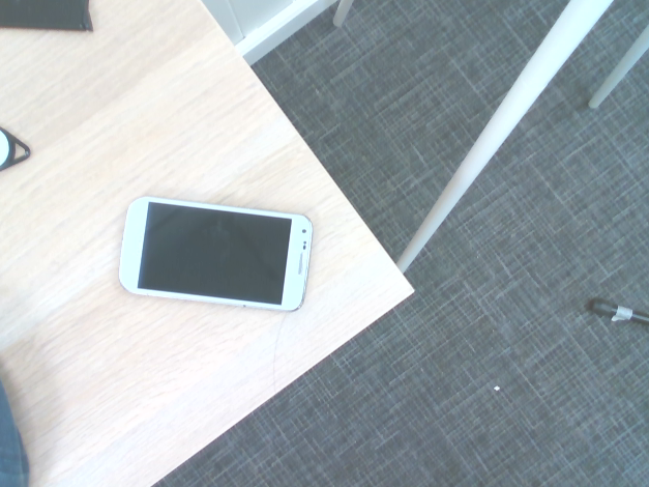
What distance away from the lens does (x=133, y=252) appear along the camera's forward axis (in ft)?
1.403

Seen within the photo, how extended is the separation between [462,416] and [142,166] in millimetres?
827

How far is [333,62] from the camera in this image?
3.686 ft

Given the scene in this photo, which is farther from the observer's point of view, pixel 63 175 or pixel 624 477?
pixel 624 477

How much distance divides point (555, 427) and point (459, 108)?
1.901 feet

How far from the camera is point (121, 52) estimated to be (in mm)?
441

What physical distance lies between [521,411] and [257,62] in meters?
0.768

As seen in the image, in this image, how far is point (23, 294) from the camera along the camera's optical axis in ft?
1.443

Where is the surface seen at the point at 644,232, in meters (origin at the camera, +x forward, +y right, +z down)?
(1.100, 0.557, -0.019)

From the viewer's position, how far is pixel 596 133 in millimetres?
1106

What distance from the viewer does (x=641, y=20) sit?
1.110 m

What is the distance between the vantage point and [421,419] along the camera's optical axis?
109.3cm

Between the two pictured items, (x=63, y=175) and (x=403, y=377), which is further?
(x=403, y=377)

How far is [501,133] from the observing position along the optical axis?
0.543 m

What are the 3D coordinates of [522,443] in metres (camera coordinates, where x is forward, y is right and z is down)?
(1.089, 0.340, 0.345)

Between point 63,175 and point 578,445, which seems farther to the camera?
point 578,445

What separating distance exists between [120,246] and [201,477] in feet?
2.524

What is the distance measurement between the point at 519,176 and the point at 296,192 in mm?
768

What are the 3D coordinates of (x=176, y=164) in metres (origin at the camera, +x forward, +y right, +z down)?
(0.437, -0.103, -0.055)

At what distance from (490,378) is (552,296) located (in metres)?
0.179

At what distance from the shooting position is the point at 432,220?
72.0 cm
